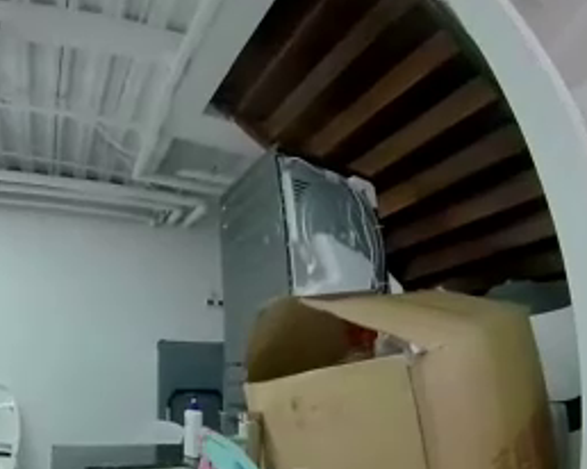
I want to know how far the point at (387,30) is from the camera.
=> Roughly 62.9 in.
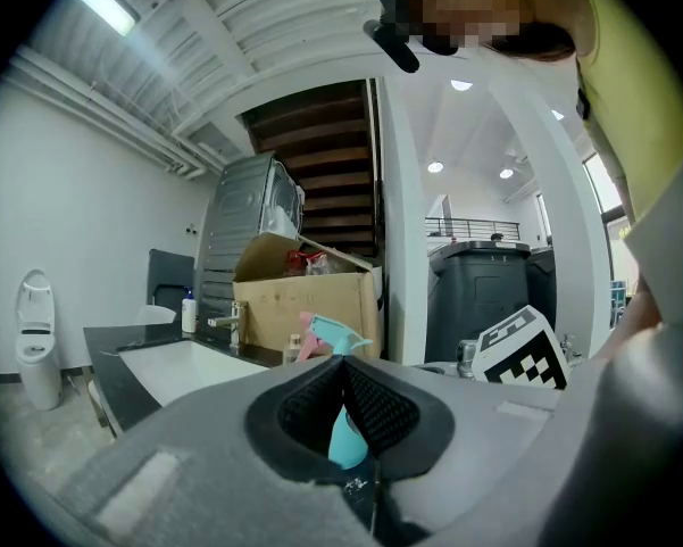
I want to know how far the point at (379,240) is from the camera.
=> Roughly 94.5 in.
